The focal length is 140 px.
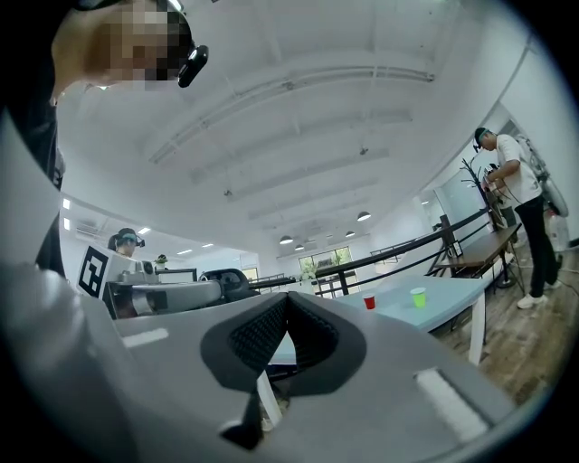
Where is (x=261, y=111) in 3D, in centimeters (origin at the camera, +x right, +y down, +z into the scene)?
(-49.1, -192.3, 186.7)

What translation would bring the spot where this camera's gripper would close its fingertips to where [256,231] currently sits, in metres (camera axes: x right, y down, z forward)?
(-1.600, 0.143, 6.092)

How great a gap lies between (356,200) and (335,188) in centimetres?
144.5

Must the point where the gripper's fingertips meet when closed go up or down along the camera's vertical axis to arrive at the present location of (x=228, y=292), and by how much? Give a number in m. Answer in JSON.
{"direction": "down", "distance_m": 0.339}

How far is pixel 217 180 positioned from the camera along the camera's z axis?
3067mm

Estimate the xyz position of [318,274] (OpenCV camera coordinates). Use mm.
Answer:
(278, 482, 1327)

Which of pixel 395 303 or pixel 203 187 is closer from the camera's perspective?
pixel 395 303

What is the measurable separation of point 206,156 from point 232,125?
0.905m

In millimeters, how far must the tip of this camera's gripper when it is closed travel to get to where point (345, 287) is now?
1413

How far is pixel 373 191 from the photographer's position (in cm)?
495.5

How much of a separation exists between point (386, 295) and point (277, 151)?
306.2cm

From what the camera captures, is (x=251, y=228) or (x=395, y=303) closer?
(x=395, y=303)

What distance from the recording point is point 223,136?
2096mm

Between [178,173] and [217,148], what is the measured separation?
111.3 cm

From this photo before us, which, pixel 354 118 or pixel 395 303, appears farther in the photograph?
pixel 354 118

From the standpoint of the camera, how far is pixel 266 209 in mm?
5051

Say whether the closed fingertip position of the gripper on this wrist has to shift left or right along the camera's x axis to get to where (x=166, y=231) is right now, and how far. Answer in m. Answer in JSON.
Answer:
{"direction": "left", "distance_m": 2.545}

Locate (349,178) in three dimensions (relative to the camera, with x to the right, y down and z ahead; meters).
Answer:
(1.950, -1.615, 4.253)

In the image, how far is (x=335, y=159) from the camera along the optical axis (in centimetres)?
338.4

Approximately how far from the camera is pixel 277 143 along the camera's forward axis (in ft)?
8.454

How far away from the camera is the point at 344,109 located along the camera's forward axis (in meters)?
2.037

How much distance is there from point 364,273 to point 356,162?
19.015 ft

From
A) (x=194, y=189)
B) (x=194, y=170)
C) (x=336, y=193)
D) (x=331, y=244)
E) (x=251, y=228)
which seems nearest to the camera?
(x=194, y=170)

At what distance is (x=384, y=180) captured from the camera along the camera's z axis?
4.196 metres

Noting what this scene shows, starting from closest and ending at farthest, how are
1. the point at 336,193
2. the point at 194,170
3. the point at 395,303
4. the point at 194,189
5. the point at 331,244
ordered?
1. the point at 395,303
2. the point at 194,170
3. the point at 194,189
4. the point at 336,193
5. the point at 331,244

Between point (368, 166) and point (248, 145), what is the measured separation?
11.682ft

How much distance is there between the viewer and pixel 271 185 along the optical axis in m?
3.785
